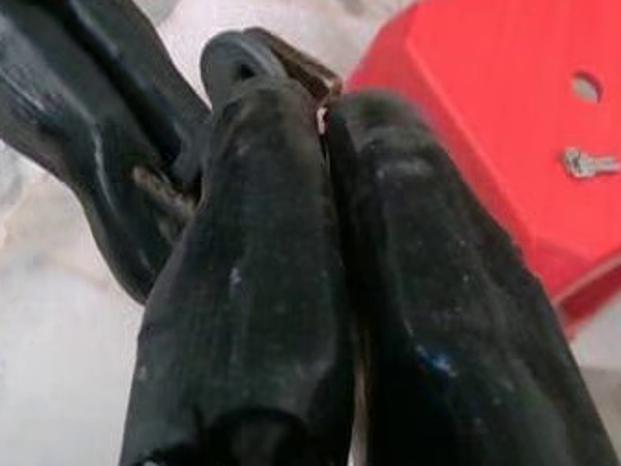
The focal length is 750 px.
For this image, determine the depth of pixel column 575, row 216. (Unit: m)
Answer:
0.56 metres
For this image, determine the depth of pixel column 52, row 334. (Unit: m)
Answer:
0.86 metres
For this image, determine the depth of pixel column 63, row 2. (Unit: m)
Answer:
0.13 metres
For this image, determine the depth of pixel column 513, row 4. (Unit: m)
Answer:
0.63 metres
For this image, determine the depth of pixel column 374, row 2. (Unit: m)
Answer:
1.15 metres
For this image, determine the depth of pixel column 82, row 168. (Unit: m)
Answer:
0.13 metres
